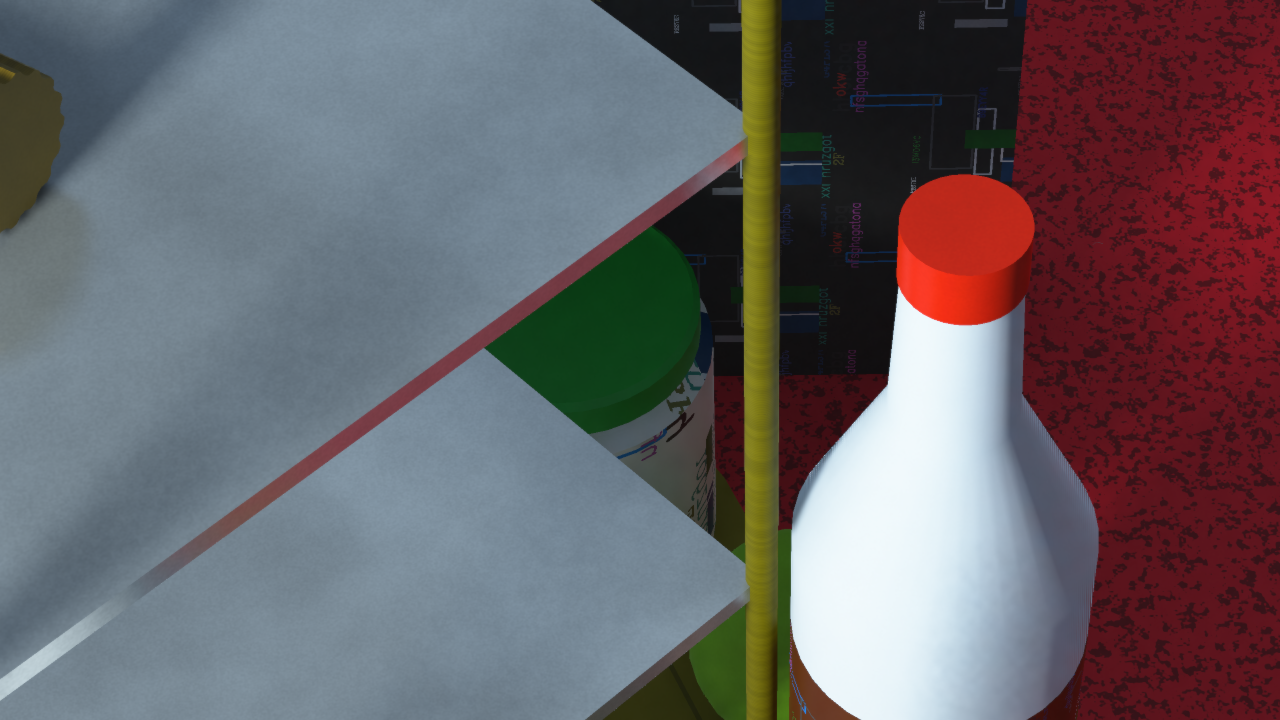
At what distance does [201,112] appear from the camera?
728mm

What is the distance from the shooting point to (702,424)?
100.5cm

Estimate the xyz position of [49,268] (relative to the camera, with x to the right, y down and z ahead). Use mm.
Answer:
(-122, -19, 701)

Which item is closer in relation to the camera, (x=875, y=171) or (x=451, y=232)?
(x=451, y=232)

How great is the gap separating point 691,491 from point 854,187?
107 millimetres

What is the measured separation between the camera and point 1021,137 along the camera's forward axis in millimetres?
1175

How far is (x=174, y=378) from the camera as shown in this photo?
2.237 ft

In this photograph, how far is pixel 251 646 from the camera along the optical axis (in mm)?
840

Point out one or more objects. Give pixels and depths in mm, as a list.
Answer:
- bottle (946,501): 795 mm

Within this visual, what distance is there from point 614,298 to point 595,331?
0.014 metres

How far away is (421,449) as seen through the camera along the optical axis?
878 millimetres

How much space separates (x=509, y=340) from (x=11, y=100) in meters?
0.307

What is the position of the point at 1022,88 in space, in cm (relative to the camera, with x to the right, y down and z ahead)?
(13.4, -9.5, 118.9)

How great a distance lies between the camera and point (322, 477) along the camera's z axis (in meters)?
0.873

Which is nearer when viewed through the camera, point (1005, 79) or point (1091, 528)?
point (1091, 528)

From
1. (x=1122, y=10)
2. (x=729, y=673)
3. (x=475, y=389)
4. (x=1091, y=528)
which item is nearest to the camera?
(x=1091, y=528)

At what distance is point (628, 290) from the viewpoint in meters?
0.989

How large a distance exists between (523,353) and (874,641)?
0.194m
